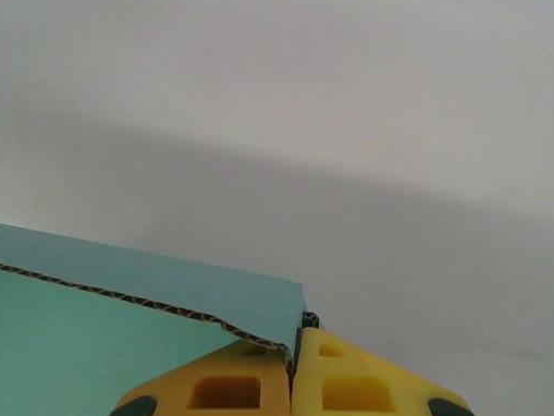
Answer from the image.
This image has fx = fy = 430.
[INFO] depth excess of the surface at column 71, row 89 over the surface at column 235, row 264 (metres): 0.073
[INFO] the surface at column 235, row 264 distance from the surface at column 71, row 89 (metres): 0.182
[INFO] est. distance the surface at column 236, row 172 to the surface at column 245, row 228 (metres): 0.035
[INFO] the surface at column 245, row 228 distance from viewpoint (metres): 0.233
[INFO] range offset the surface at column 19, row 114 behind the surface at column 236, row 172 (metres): 0.055
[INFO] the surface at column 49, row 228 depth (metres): 0.261
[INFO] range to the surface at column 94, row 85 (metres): 0.296
